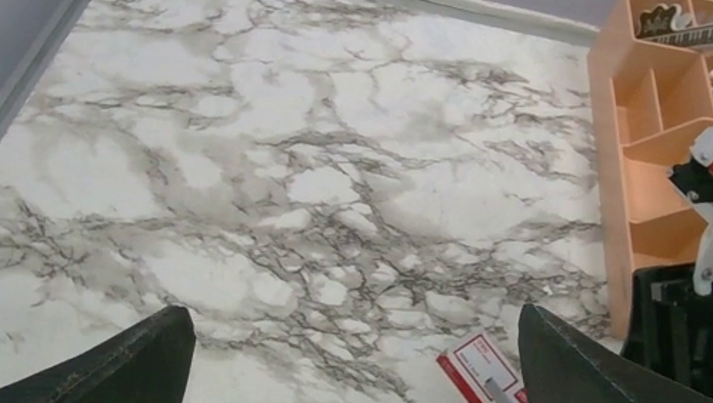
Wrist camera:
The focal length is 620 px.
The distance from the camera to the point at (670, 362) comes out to thirty-one centimetres.
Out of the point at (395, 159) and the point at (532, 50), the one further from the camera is the point at (532, 50).
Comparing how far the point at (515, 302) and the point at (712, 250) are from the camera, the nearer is the point at (712, 250).
